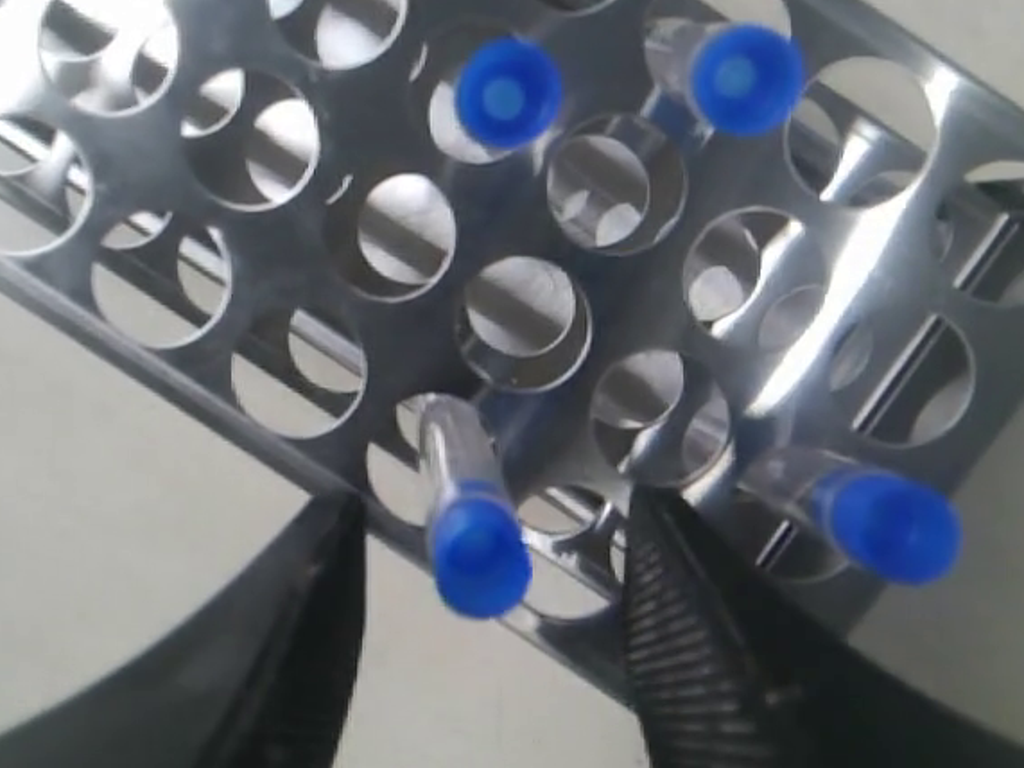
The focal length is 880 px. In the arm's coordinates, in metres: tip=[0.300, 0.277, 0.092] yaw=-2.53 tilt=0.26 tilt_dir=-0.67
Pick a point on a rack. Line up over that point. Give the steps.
Rack: pixel (972, 110)
Where the gripper would land: (497, 550)
Offset right in the picture ≈ 0.067 m
Offset up in the picture ≈ 0.063 m
Picture right, in the arm's axes = (cos(yaw), sin(yaw)) = (cos(-2.53), sin(-2.53)) = (-0.819, -0.574)
Picture up, in the arm's axes = (-sin(yaw), cos(yaw)) = (0.574, -0.819)
Move = offset right × picture right + offset up × picture up = 0.067 × (-0.819, -0.574) + 0.063 × (0.574, -0.819) = (-0.019, -0.090) m
New position = tip + move = (0.300, 0.277) + (-0.019, -0.090) = (0.281, 0.187) m
Distance to move = √((-0.019)² + (-0.090)²) = 0.092 m
Already lined up (within 0.02 m)? 0.092 ≥ 0.02, so no
